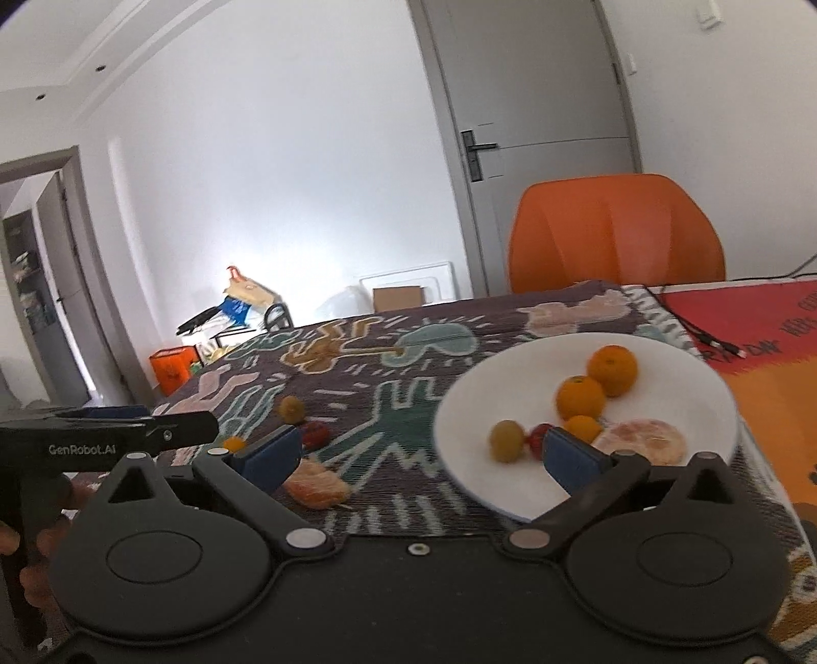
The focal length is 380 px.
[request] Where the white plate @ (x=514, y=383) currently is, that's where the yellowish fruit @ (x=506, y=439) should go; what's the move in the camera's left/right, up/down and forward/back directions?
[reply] right: 2.0cm, then up: 2.9cm, then forward: 5.9cm
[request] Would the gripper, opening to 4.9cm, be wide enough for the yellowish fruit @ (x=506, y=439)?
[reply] yes
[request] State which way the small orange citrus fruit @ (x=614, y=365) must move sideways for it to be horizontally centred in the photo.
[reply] left
